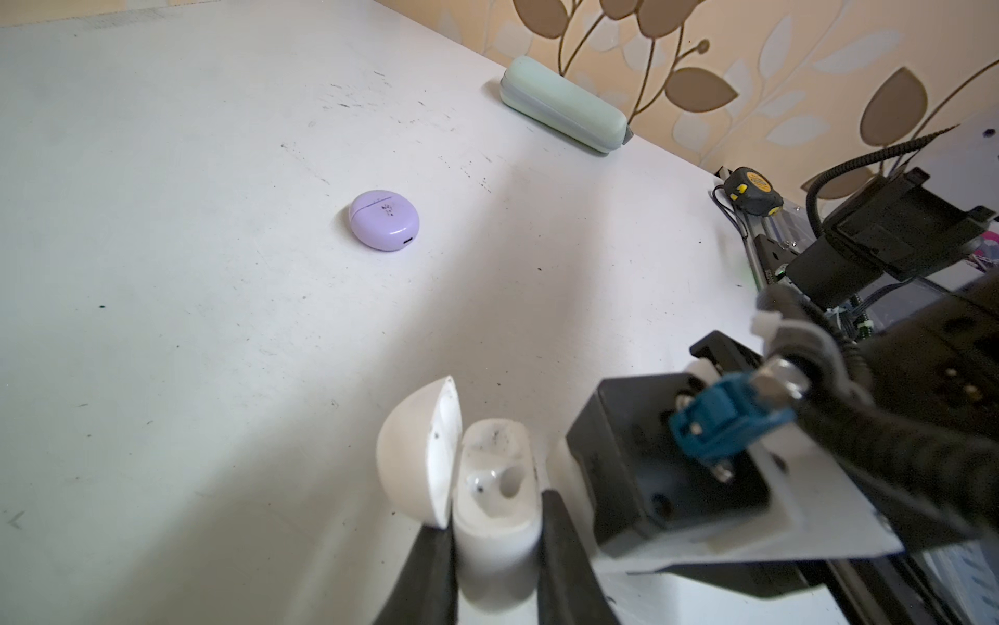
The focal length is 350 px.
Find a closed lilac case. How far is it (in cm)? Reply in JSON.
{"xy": [384, 219], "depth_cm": 24.5}
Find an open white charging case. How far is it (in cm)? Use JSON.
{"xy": [497, 520], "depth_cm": 7.4}
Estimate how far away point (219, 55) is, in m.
0.341
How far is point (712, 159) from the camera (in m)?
0.626
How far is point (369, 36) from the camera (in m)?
0.480
